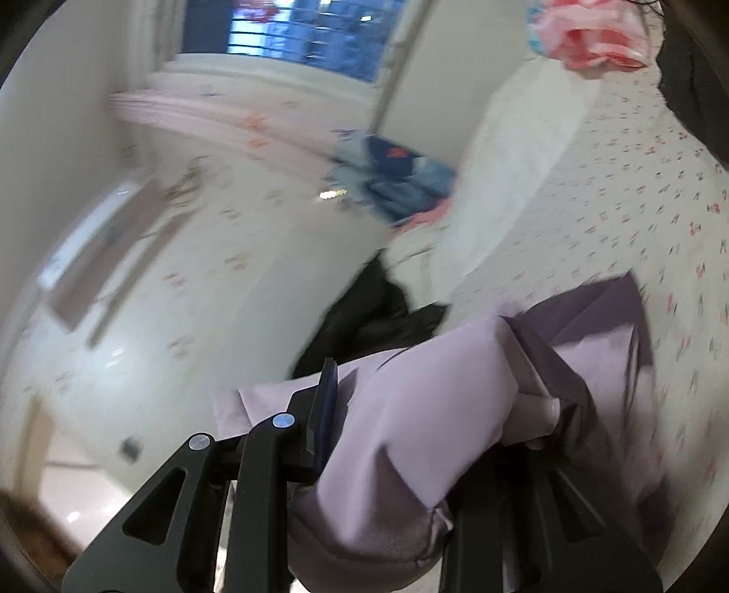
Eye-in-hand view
1. What's farther from the viewpoint: the spot at pixel 397,288 or the spot at pixel 529,297?
The spot at pixel 397,288 is further away.
2. Hey, which is nearer the camera, the point @ 365,319 or the spot at pixel 533,439?
Should be the spot at pixel 533,439.
3. Who is nearer to the camera, the spot at pixel 151,443 or the spot at pixel 217,290?
The spot at pixel 151,443 is in front.
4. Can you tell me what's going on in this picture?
A black gripper holds up a bunched piece of pale pink-lilac fabric over a bed with a small-print sheet, in a tilted view of a room with a window and other cloths lying around.
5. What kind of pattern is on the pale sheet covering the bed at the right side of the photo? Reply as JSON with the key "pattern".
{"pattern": "small scattered floral or speckled print"}
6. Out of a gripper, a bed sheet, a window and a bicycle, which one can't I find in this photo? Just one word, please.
Bicycle
